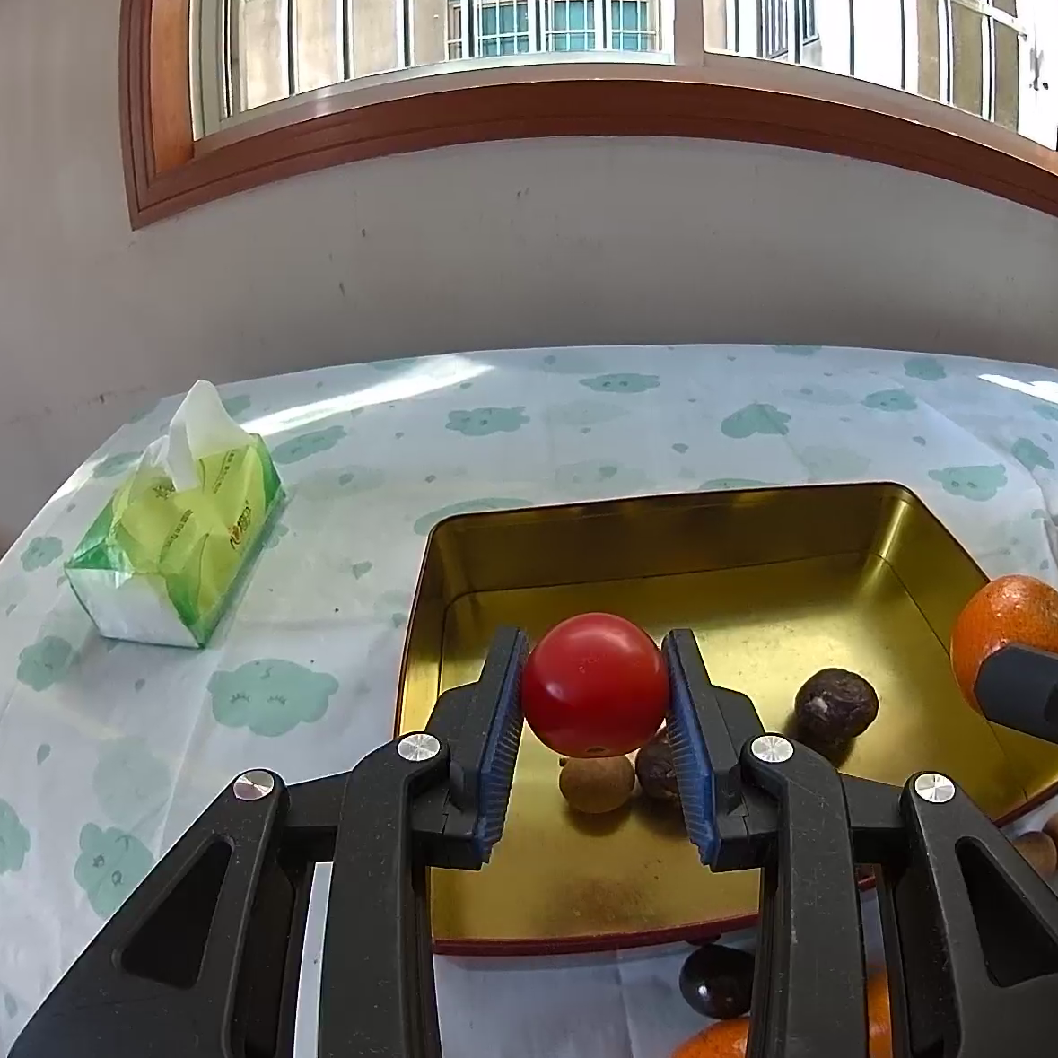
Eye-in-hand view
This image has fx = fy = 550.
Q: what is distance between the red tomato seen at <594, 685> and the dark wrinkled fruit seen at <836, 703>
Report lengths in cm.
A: 13 cm
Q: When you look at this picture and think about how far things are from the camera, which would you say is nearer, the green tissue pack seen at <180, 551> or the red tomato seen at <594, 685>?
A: the red tomato
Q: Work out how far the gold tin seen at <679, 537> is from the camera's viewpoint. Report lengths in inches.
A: 10 in
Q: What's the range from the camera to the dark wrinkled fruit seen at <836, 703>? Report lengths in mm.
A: 184 mm
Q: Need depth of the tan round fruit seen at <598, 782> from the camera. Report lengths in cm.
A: 17 cm
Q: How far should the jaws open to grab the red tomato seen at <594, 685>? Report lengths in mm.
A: 29 mm
